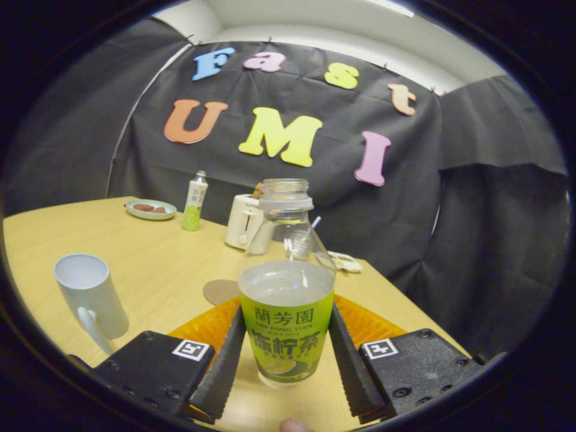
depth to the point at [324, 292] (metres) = 0.102
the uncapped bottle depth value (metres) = 0.095
